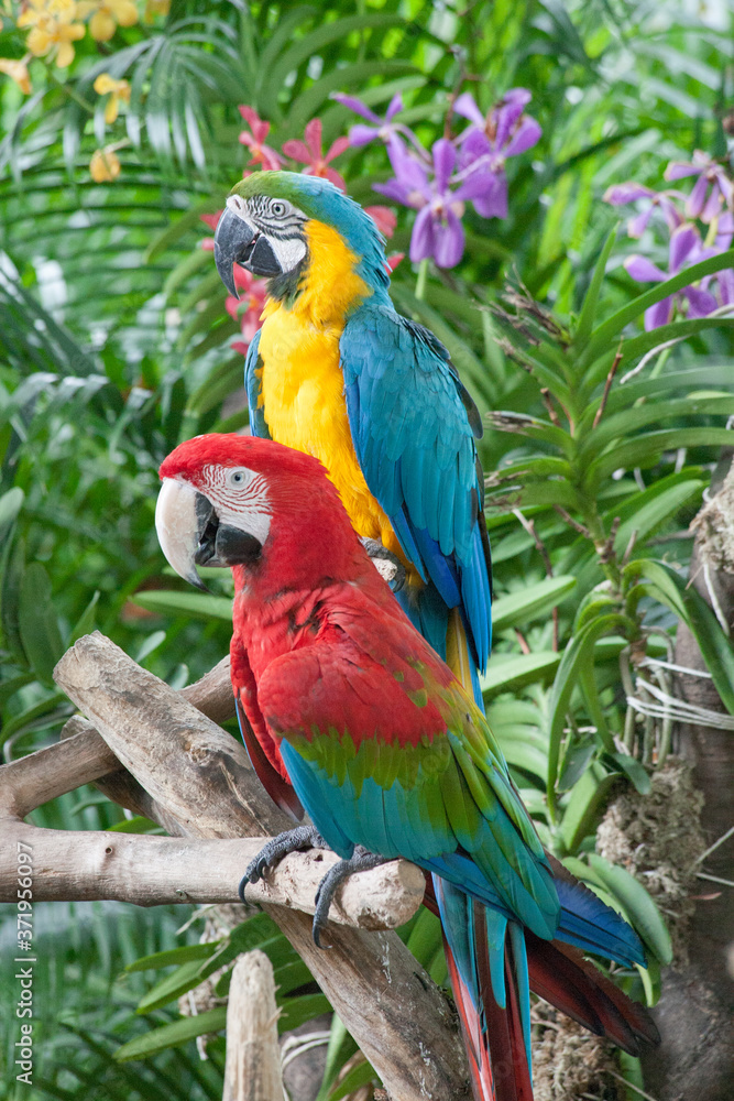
Could you estimate how far the spot at (x=116, y=700) is from the camera, in m? 1.22 metres
In three-dimensional space, how far apart are the parrot at (x=364, y=400) and the spot at (x=116, y=700), in m? 0.35 metres
Hey, which is nearer the camera, the spot at (x=280, y=372) or the spot at (x=424, y=303)? the spot at (x=280, y=372)
Straight-line distance, the spot at (x=280, y=372) to the spot at (x=424, y=303), in m? 0.43 metres
Has the parrot at (x=364, y=400) got more than 3 metres of space between it and the camera? (yes/no) no
Is it more than 2 metres from the camera to the spot at (x=354, y=448)? (yes/no) no
